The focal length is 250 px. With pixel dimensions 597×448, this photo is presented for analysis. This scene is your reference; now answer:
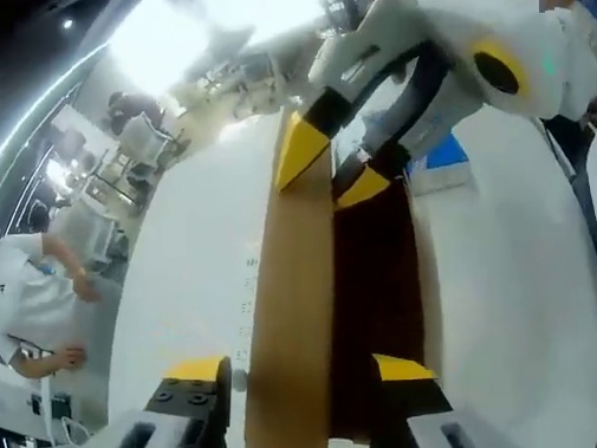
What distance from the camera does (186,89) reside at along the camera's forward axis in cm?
342.7

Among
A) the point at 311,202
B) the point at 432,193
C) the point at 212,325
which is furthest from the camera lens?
the point at 212,325

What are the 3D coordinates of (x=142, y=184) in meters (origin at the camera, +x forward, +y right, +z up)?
(2.726, -1.975, 0.548)

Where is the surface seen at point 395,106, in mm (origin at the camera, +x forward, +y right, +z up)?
(129, 57, 70)

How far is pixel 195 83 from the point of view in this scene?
338.7cm

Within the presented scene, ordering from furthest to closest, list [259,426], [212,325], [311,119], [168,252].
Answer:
[168,252]
[212,325]
[311,119]
[259,426]

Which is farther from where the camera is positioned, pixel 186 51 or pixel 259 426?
pixel 186 51

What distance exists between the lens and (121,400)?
0.45 metres

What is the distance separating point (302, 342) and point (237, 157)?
64.5 cm

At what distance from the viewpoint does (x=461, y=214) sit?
312mm

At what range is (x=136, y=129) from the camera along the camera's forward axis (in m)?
2.29

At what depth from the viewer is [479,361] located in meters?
0.21

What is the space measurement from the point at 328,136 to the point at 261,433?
14.6 centimetres

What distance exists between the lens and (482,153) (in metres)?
0.34

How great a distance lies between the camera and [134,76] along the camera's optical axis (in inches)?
116.86

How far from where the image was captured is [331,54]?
99 millimetres

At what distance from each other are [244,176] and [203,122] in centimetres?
317.5

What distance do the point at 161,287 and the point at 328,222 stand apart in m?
0.59

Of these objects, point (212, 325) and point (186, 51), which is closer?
point (212, 325)

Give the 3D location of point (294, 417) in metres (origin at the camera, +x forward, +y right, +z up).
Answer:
(0.086, -0.001, -0.085)

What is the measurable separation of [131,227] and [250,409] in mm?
3398

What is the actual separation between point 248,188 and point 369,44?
50.0 cm

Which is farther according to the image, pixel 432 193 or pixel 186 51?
pixel 186 51
